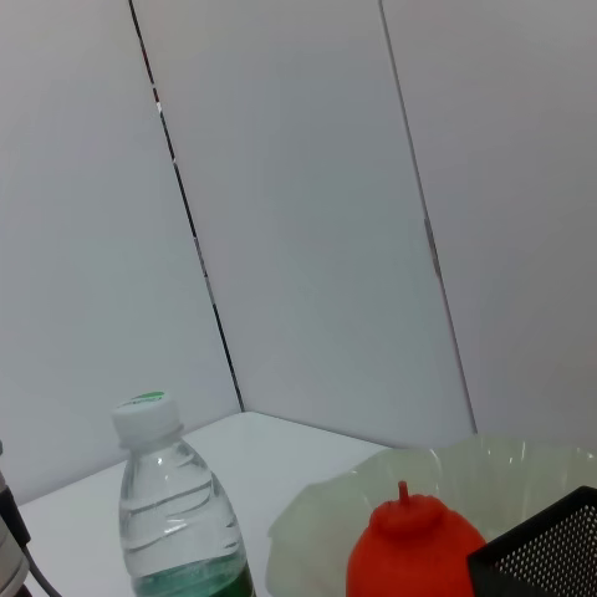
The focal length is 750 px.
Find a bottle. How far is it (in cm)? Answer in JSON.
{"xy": [184, 550], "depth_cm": 37.2}
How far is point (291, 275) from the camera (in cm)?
77.2
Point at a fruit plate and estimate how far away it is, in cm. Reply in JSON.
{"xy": [496, 481], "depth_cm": 52.0}
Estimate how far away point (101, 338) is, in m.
0.88
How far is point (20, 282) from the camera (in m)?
0.83
